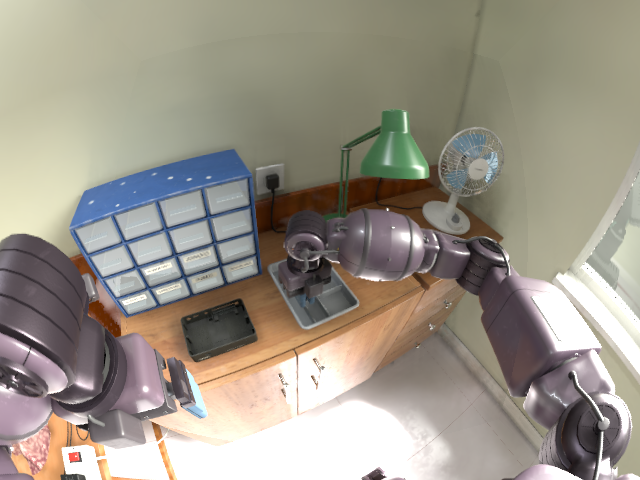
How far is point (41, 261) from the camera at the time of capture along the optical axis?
0.077 m

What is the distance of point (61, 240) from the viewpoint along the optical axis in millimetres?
477

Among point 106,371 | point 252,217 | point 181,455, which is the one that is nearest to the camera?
point 106,371

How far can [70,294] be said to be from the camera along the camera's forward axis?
9.1 centimetres

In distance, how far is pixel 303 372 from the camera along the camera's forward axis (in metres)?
0.630

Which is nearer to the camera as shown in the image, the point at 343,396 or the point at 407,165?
the point at 407,165

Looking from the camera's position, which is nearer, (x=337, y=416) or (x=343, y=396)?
(x=337, y=416)

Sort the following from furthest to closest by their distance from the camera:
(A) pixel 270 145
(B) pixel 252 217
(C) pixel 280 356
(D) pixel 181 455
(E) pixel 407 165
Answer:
(D) pixel 181 455
(A) pixel 270 145
(B) pixel 252 217
(C) pixel 280 356
(E) pixel 407 165

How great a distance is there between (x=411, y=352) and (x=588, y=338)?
4.164 feet

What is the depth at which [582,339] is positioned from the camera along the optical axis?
8.26 inches

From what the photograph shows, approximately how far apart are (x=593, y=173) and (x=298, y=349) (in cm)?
108.1

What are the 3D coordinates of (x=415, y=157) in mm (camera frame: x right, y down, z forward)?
(167, -144, 427)

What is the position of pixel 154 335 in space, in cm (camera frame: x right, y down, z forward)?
(-39.8, 23.0, 52.2)

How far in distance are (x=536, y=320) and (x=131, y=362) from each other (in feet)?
1.398

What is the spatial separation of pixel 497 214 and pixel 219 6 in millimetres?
1202

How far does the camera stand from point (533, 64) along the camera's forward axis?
58.2 centimetres

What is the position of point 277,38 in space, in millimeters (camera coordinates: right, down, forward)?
(-100, -475, 493)

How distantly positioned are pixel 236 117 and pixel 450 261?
0.572 meters

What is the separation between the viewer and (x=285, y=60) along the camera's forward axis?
21.28 inches

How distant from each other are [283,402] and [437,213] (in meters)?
0.876

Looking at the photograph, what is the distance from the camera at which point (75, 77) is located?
0.305 metres

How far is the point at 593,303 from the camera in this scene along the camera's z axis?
612 mm

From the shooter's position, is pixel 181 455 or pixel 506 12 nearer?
pixel 506 12
